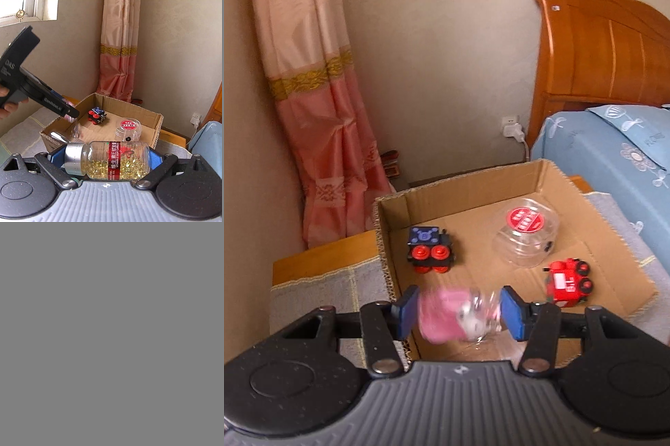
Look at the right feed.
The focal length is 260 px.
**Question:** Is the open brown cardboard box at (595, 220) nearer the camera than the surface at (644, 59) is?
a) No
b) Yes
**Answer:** b) Yes

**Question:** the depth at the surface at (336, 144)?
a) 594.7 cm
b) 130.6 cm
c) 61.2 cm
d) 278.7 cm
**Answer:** c) 61.2 cm

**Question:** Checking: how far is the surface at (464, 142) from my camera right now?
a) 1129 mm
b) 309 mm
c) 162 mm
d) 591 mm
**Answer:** a) 1129 mm

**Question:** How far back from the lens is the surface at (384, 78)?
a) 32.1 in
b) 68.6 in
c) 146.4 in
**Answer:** a) 32.1 in

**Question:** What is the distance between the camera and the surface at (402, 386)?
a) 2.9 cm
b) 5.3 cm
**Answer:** b) 5.3 cm

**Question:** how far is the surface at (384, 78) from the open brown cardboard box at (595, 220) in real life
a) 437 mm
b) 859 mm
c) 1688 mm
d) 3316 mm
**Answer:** b) 859 mm

